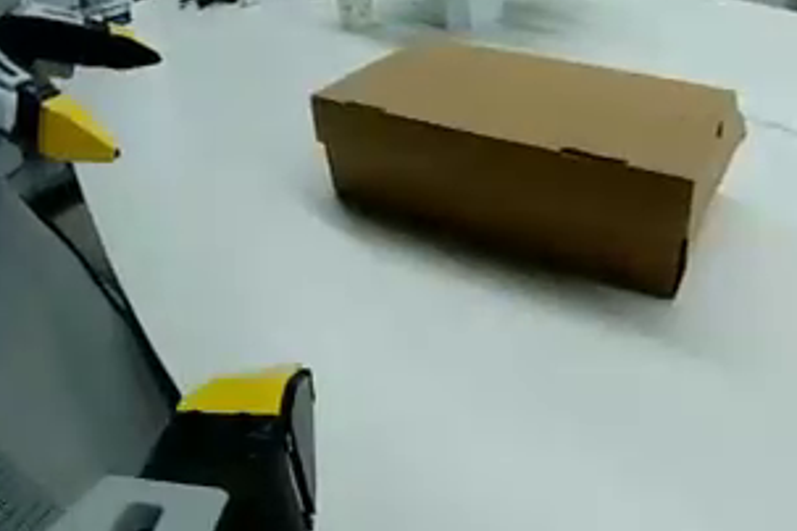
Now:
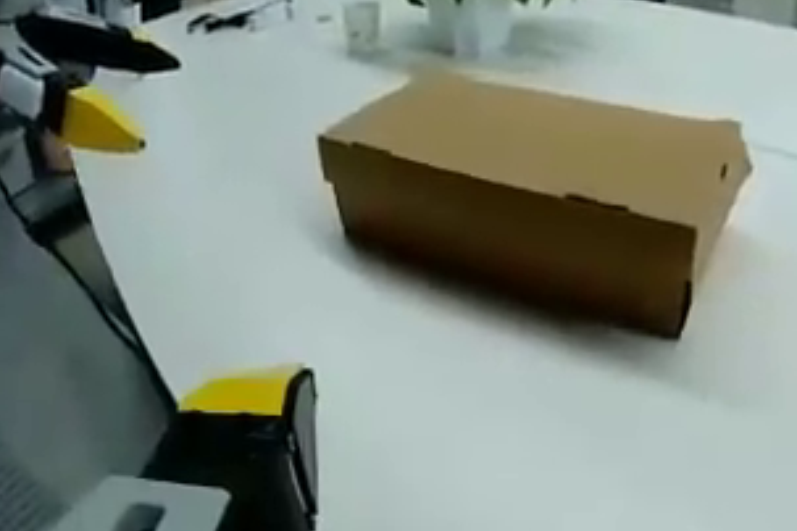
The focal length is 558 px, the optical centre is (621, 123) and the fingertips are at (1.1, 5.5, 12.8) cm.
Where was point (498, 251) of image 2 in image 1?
[492, 209]
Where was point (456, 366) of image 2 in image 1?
[450, 327]
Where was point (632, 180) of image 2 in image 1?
[629, 136]
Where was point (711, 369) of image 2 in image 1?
[705, 328]
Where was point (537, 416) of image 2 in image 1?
[532, 375]
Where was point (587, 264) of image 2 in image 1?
[583, 220]
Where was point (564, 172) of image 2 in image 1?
[559, 128]
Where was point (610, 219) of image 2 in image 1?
[607, 172]
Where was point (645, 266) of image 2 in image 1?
[642, 223]
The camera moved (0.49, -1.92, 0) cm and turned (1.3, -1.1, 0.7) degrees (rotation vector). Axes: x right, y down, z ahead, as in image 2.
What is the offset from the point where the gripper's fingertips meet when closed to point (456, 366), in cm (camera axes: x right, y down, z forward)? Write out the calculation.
Same point in image 1: (450, 327)
Lens distortion: too large to triangulate
Depth ≈ 30.7 cm
Right of the camera ≈ -10.1 cm
Down from the camera ≈ 14.9 cm
From the fingertips = (right, down, depth) - fingertips = (-10.1, 14.9, 30.7) - (1.1, 5.5, 12.8) = (-11.2, 9.4, 17.9) cm
Between the fingers? no
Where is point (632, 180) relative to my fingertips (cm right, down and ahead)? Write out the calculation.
Same point in image 1: (629, 136)
Lens distortion: small
Without the rotation = (629, 136) rotated by (-1.3, 1.1, -0.7) degrees = (640, 149)
Parallax in y = 149 - 180 = -31 px
Pixels from centre = 149 - 123 = 26 px
Depth = (focal length × move down - pixels from centre × move ahead) / parallax = (558 × (-1.92) - 26 × 0) / (-31) = (-1071.36 - 0) / (-31) = -1071.36 / (-31) = 34.6 cm
Right of the camera = (x - centre x) × depth / focal length = (632 - 621) × 34.6 / 558 = 0.7 cm
Down from the camera = (y - centre y) × depth / focal length = (180 - 123) × 34.6 / 558 = 3.5 cm
From the fingertips = (right, down, depth) - fingertips = (0.7, 3.5, 34.6) - (1.1, 5.5, 12.8) = (-0.4, -2.0, 21.8) cm
Between the fingers? no
